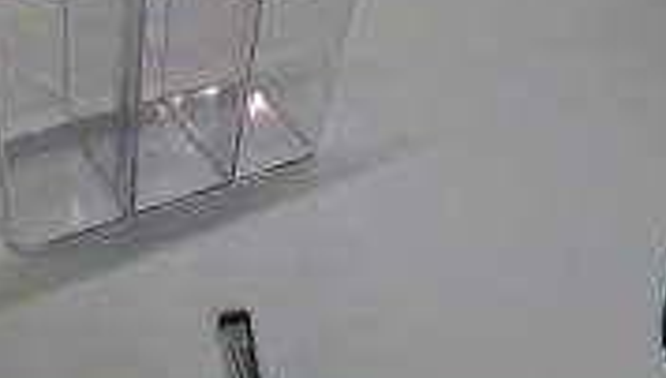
Between the spot at <136, 349> and the spot at <578, 211>, the nearer to the camera turns out to be the spot at <136, 349>.
The spot at <91, 368> sits 0.24 m from the camera.
From the viewpoint of this photo, the spot at <275, 177> is 0.31 m away.
Between the spot at <656, 368> and the spot at <604, 125>, the distance is 0.13 m.
Of the spot at <604, 125> and the spot at <248, 177>, the one sitting further away is the spot at <604, 125>.
Seen from the camera, the spot at <656, 368> lies at a depth of 0.28 m.
